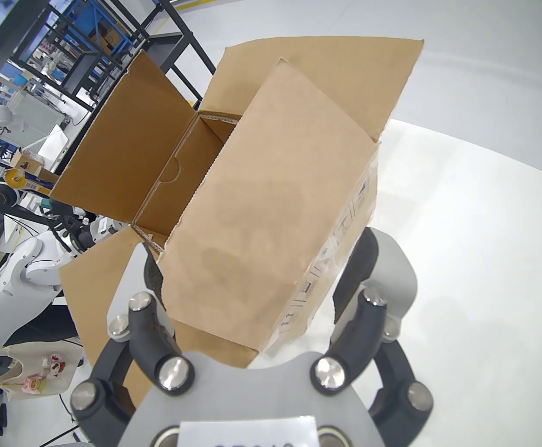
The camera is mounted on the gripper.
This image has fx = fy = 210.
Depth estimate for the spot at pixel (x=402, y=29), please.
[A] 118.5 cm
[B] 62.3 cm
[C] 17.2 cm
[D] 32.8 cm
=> [A]
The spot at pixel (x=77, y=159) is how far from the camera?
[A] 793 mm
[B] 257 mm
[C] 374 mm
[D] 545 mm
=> [B]
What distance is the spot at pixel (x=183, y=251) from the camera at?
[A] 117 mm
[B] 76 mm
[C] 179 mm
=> [C]
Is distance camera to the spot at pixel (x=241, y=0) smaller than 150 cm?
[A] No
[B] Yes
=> [A]
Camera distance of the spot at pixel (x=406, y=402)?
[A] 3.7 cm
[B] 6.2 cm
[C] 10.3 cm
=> [B]
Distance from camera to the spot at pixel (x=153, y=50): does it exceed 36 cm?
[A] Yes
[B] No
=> [A]
